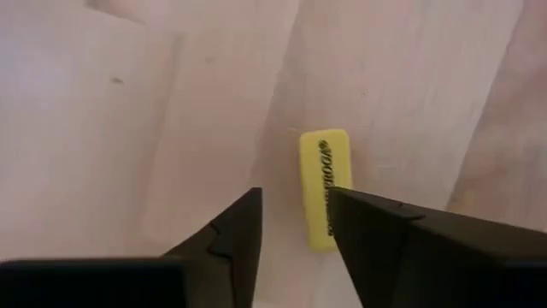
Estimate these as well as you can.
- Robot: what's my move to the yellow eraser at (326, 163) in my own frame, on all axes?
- Right: 12mm / up: 10mm / forward: 13mm
